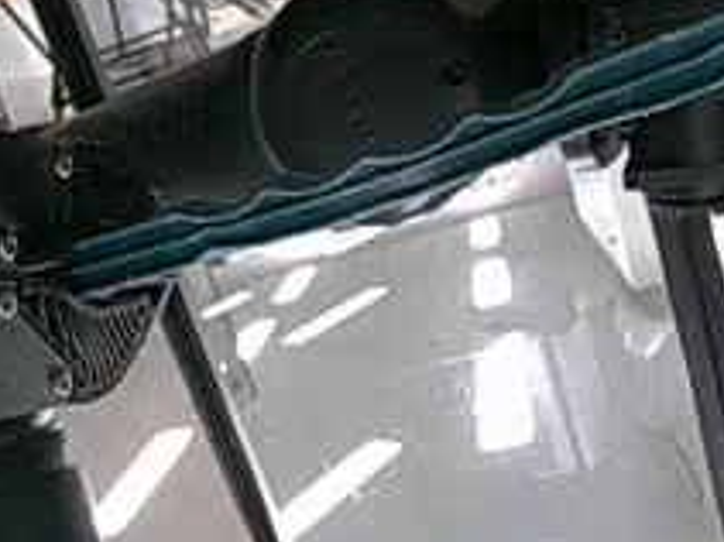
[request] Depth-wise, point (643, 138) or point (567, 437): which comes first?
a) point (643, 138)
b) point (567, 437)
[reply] a) point (643, 138)
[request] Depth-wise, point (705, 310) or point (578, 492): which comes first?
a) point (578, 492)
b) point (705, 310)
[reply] b) point (705, 310)
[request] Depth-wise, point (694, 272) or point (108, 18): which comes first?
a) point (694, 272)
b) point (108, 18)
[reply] a) point (694, 272)
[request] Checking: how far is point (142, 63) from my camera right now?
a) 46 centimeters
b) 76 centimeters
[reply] b) 76 centimeters
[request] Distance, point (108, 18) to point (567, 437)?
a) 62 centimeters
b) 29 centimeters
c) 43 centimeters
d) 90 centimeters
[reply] a) 62 centimeters
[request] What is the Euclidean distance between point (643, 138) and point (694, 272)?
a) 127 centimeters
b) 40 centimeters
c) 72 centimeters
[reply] b) 40 centimeters
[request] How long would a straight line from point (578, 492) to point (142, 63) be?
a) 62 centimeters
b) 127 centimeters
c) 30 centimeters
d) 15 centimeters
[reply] a) 62 centimeters
